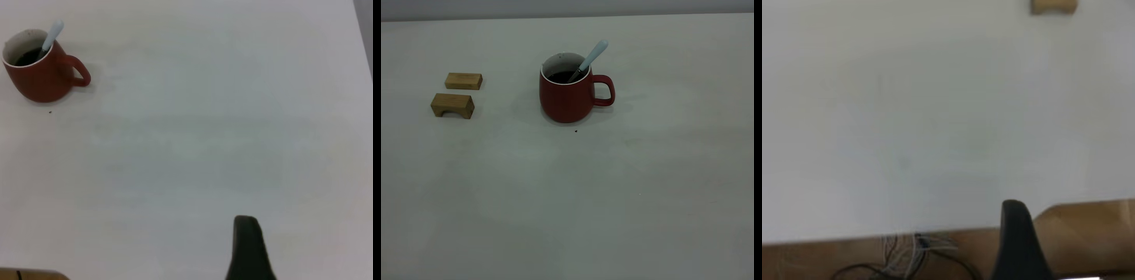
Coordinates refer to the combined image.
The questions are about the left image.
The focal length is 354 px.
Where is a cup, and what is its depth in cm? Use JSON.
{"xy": [40, 73], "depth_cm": 52.2}
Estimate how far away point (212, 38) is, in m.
0.635
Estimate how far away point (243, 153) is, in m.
0.523
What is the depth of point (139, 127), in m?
0.548
